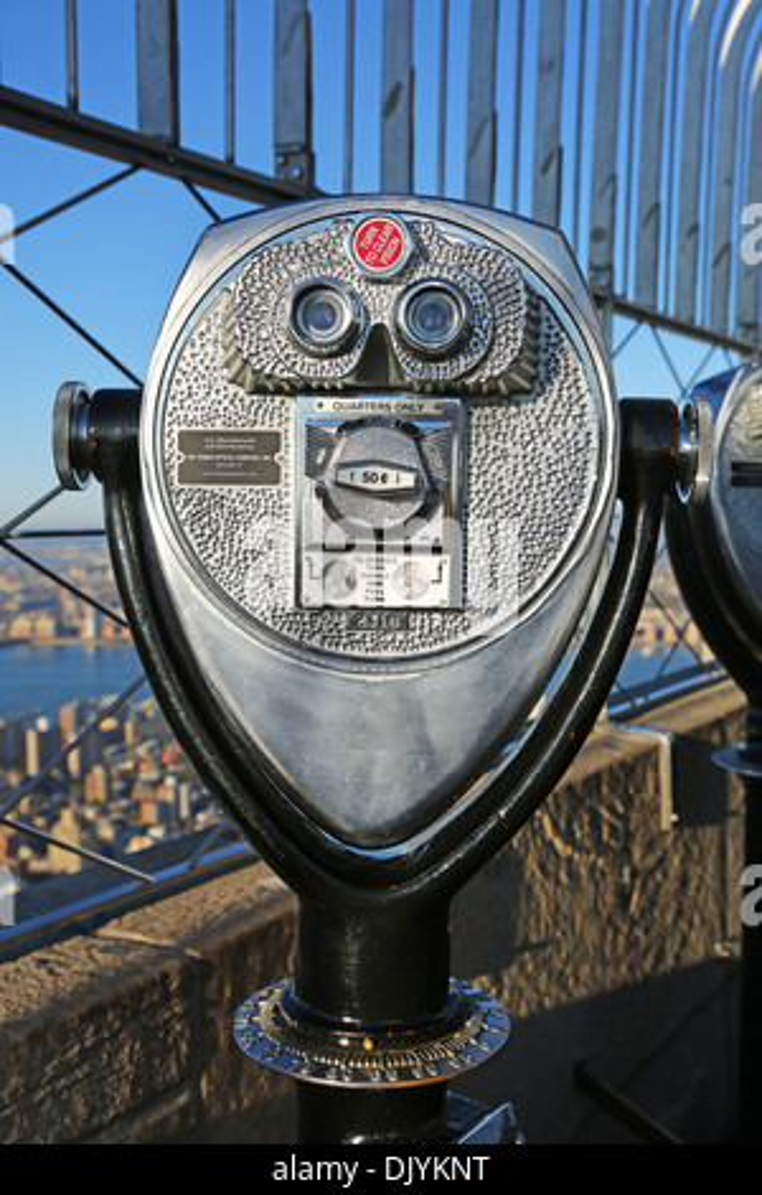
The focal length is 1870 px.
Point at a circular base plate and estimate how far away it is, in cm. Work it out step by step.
Location: (369, 1048)
Edge pixels: (237, 1041), (504, 1043)
Size in pixels = sqrt((504 - 237)^2 + (1043 - 1041)^2) = 267 px
True size ≈ 17.4 cm
Distance = focal length * true size / size in pixels = 1870 * 17.4 / 267 = 121.9 cm
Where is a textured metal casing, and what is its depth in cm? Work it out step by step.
Location: (415, 680)
Edge pixels: (364, 847), (405, 197)
Size in pixels = sqrt((405 - 364)^2 + (847 - 197)^2) = 651 px
True size ≈ 41.6 cm
Distance = focal length * true size / size in pixels = 1870 * 41.6 / 651 = 119.5 cm
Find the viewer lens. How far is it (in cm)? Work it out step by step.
Location: (433, 319)
Edge pixels: (420, 349), (445, 286)
Size in pixels = sqrt((445 - 420)^2 + (349 - 286)^2) = 68 px
True size ≈ 4.3 cm
Distance = focal length * true size / size in pixels = 1870 * 4.3 / 68 = 118.2 cm
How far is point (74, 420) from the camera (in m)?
1.214
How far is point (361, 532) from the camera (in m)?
1.175
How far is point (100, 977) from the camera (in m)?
1.516
